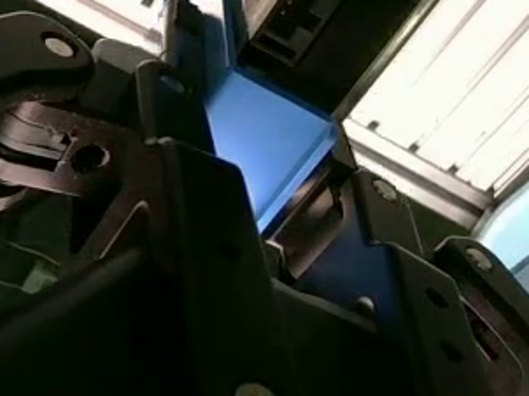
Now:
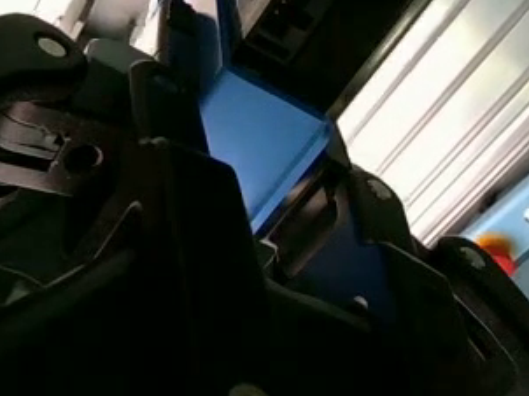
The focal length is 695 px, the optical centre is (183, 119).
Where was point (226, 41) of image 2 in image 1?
moved
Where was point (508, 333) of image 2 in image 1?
on the gripper
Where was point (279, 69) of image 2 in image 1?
moved
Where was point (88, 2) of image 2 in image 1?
out of view
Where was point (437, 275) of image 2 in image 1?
on the gripper
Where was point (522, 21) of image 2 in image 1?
out of view
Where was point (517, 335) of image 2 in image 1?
on the gripper
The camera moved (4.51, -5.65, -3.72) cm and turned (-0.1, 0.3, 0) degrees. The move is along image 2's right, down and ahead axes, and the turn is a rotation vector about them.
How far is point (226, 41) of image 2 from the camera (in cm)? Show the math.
Match in image 1: it moved, so can't triangulate
Depth by eye ≈ 13.7 cm
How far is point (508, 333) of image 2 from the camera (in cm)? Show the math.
Match in image 1: it moves with the camera, so can't triangulate
Depth by eye ≈ 11.1 cm
